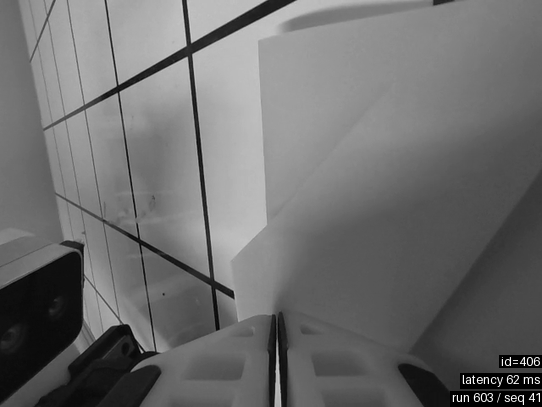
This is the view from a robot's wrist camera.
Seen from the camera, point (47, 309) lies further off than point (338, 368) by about 5.3 centimetres.
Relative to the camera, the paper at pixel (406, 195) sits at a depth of 6.2 centimetres.
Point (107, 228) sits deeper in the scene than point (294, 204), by 21.7 centimetres.
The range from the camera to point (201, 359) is 6.9 centimetres.
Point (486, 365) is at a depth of 6.1 centimetres.
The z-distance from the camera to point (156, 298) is 22.4 centimetres.
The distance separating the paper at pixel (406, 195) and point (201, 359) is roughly 5.2 centimetres.
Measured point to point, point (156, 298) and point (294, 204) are 17.5 centimetres apart.
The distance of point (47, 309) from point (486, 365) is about 13.9 centimetres.
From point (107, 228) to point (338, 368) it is 28.0 centimetres.
